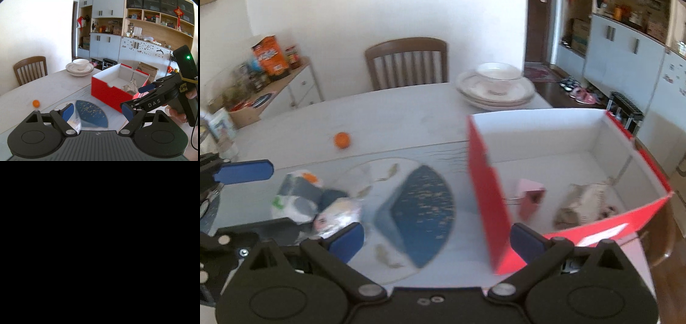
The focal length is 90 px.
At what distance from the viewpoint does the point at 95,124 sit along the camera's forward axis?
0.329m

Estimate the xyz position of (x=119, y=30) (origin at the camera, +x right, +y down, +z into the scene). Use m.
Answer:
(0.549, -1.336, 2.060)

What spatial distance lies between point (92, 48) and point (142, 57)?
1.535m

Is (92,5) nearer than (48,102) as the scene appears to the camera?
No

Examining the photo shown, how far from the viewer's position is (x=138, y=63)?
5.915 ft

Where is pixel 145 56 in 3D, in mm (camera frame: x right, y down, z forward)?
(1038, -563, 1773)

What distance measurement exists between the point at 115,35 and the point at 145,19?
0.854 m

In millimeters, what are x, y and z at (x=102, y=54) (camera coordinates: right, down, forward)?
(118, -792, 2546)

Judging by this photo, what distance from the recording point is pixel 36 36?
864 mm

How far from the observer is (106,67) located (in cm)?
248.7

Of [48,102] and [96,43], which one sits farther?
[96,43]

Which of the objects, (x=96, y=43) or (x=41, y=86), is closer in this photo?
(x=41, y=86)

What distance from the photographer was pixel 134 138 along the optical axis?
0.048 metres

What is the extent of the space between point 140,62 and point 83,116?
73.83 inches

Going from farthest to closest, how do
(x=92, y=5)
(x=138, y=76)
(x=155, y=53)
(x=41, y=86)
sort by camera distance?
(x=92, y=5) > (x=155, y=53) > (x=138, y=76) > (x=41, y=86)

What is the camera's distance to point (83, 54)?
3.057 metres

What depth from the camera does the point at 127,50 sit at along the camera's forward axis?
6.630ft

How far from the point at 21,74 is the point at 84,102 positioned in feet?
3.376

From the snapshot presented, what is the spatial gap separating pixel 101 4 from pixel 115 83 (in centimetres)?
247.9

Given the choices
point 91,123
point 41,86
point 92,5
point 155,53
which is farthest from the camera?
point 92,5

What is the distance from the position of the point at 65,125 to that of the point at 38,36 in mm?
1266

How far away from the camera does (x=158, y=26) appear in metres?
1.457

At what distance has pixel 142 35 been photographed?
5.934 feet
